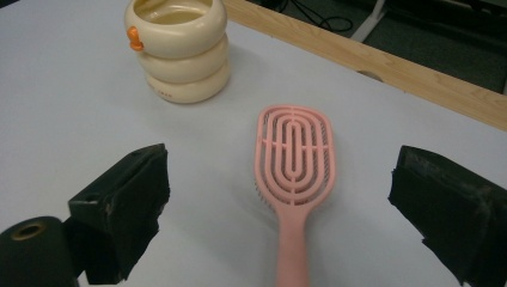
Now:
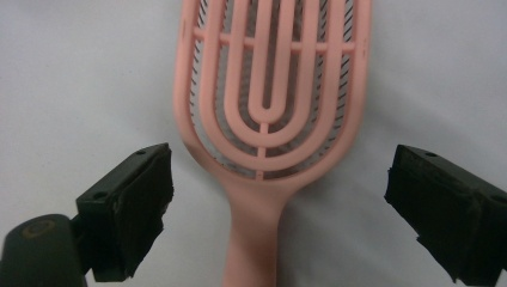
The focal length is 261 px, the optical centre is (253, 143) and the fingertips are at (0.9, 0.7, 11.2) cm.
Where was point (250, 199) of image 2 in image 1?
[288, 215]
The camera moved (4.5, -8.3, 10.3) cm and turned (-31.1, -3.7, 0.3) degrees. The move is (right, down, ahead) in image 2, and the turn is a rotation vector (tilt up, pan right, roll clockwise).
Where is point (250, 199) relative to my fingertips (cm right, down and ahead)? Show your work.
In image 1: (288, 215)
Lens distortion: small
With the camera's turn undone = (288, 215) rotated by (31.1, 3.7, -0.3) degrees = (306, 69)
Disparity in y = 69 − 199 = -130 px
Pixels from centre = 69 − 143 = -74 px
Depth = (focal length × move down − pixels from centre × move ahead) ÷ disparity = (261 × (-8.3) − (-74) × 10.3) ÷ (-130) = (-2166.3 − (-762.2)) ÷ (-130) = -1404.1 ÷ (-130) = 10.8 cm
Right of the camera = (x − centre x) × depth ÷ focal length = (250 − 253) × 10.8 ÷ 261 = -0.1 cm
Down from the camera = (y − centre y) × depth ÷ focal length = (199 − 143) × 10.8 ÷ 261 = 2.3 cm
From the fingertips = (right, down, depth) − fingertips = (-0.1, 2.3, 10.8) − (0.9, 0.7, 11.2) = (-1.0, 1.6, -0.4) cm
Between the fingers? maybe
